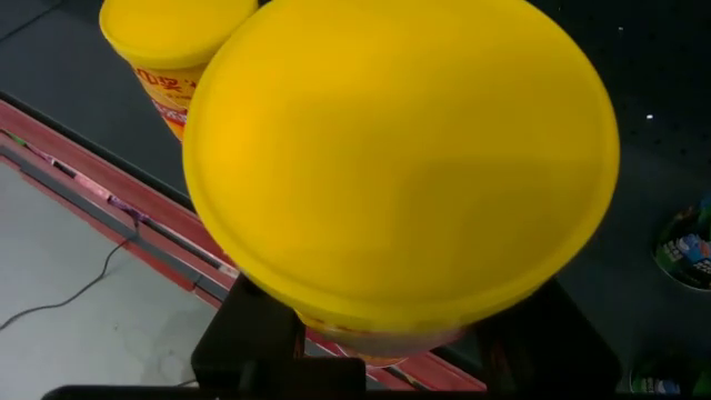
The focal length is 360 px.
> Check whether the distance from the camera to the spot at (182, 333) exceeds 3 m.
No.
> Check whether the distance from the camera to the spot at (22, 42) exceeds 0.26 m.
Yes.
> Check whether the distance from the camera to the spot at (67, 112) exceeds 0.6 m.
No.
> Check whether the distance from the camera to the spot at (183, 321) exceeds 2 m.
No.
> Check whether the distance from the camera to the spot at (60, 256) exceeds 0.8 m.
Yes.
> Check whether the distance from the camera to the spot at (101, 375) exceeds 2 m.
No.
